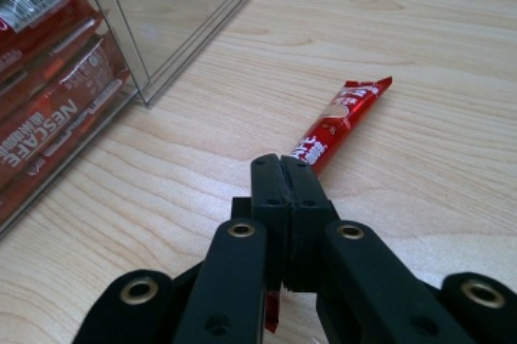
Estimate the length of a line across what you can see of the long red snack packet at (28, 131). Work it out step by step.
Actual span ≈ 1.9 cm
Endpoints: (14, 115), (44, 149)
Span in the image = √((44 − 14)² + (149 − 115)²) = 45 px
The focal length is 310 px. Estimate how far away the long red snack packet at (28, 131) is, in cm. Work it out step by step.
Depth = focal length × actual span ÷ span in the image = 310 × 1.9 ÷ 45 = 13.1 cm
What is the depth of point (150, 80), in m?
0.176
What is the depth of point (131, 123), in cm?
17.8
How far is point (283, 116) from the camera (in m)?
0.172
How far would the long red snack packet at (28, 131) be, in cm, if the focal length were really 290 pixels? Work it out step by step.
Depth = focal length × actual span ÷ span in the image = 290 × 1.9 ÷ 45 = 12.2 cm
